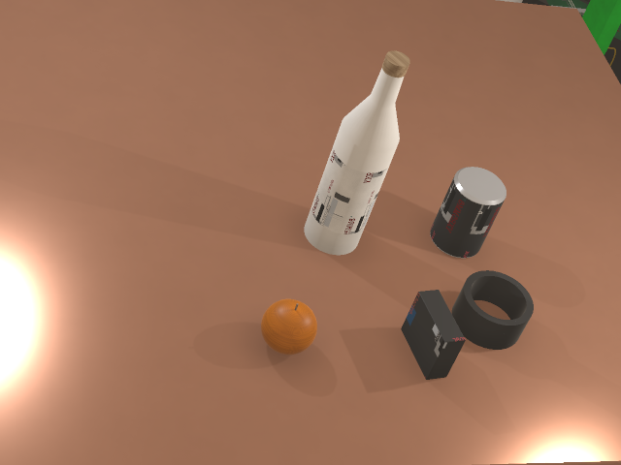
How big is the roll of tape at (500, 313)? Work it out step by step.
Actual size ≈ 9.2 cm
Endpoints: (459, 293), (524, 326)
Apparent size = √((524 − 459)² + (326 − 293)²) = 73 px
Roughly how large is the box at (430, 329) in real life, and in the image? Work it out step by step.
Actual size ≈ 9.5 cm
Endpoints: (415, 299), (450, 368)
Apparent size = √((450 − 415)² + (368 − 299)²) = 77 px
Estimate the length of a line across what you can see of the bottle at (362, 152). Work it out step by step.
Actual size ≈ 7.3 cm
Endpoints: (335, 142), (389, 162)
Apparent size = √((389 − 335)² + (162 − 142)²) = 58 px
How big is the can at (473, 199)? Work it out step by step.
Actual size ≈ 12.7 cm
Endpoints: (446, 253), (488, 170)
Apparent size = √((488 − 446)² + (253 − 170)²) = 93 px
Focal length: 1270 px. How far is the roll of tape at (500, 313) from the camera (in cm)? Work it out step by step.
Depth = focal length × actual size ÷ apparent size = 1270 × 9.2 ÷ 73 = 160.1 cm
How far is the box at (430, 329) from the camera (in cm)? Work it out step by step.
Depth = focal length × actual size ÷ apparent size = 1270 × 9.5 ÷ 77 = 156.7 cm
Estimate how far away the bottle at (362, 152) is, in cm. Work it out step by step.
Depth = focal length × actual size ÷ apparent size = 1270 × 7.3 ÷ 58 = 159.8 cm
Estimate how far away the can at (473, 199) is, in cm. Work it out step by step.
Depth = focal length × actual size ÷ apparent size = 1270 × 12.7 ÷ 93 = 173.4 cm
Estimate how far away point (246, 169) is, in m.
1.771
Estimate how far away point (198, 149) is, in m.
1.774
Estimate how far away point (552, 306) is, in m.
1.731
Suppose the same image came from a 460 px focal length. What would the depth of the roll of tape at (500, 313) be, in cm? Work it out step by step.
Depth = focal length × actual size ÷ apparent size = 460 × 9.2 ÷ 73 = 58.0 cm
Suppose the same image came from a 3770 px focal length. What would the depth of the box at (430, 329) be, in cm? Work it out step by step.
Depth = focal length × actual size ÷ apparent size = 3770 × 9.5 ÷ 77 = 465.1 cm
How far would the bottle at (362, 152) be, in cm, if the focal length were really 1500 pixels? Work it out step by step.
Depth = focal length × actual size ÷ apparent size = 1500 × 7.3 ÷ 58 = 188.8 cm
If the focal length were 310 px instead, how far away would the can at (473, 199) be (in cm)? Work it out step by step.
Depth = focal length × actual size ÷ apparent size = 310 × 12.7 ÷ 93 = 42.3 cm
